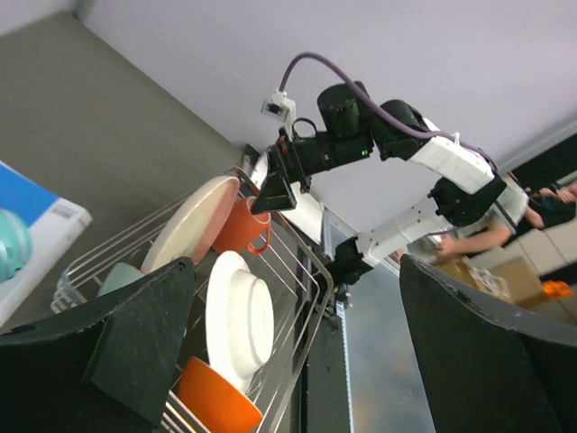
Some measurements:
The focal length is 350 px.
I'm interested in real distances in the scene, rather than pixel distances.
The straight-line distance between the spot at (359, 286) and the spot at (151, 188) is 63.7 cm.
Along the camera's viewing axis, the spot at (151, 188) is 64.2 cm out.
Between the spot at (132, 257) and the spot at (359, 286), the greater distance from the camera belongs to the spot at (359, 286).
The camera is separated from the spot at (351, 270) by 79.4 cm.
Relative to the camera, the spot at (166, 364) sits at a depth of 11.7 cm.
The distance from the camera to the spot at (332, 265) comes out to 84.0 cm.
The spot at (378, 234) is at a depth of 76.8 cm.
